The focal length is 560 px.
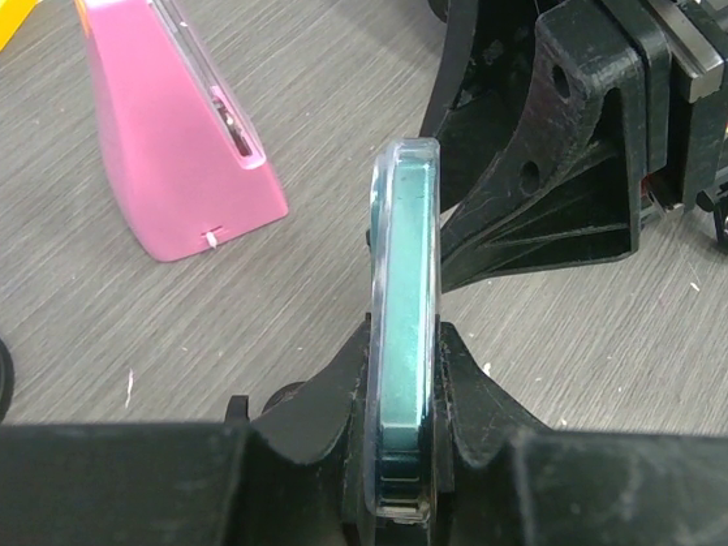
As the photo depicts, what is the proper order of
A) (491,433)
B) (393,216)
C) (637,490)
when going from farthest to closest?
(393,216), (491,433), (637,490)

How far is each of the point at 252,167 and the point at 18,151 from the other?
0.215m

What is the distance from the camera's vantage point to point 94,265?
42.4cm

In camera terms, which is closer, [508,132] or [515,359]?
[508,132]

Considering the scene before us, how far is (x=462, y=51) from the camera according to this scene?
160 millimetres

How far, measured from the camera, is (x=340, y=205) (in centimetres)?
44.9

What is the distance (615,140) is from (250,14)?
48.0cm

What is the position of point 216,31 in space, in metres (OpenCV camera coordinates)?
(-0.133, -0.221, 0.521)

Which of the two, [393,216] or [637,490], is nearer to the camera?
[637,490]

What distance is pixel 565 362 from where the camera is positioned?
1.307ft

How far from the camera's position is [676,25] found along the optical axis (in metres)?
0.106

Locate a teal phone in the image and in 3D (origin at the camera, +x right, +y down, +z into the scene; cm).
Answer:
[403,278], at (0.7, 0.1, 10.2)

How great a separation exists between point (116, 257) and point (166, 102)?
0.510ft

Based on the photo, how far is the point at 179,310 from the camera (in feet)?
1.348

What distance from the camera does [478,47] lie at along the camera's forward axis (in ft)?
0.505

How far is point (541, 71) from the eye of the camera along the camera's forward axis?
0.121 m

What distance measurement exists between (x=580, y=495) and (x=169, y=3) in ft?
1.033

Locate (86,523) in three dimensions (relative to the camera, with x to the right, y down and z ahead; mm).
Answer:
(-15, 14, 32)
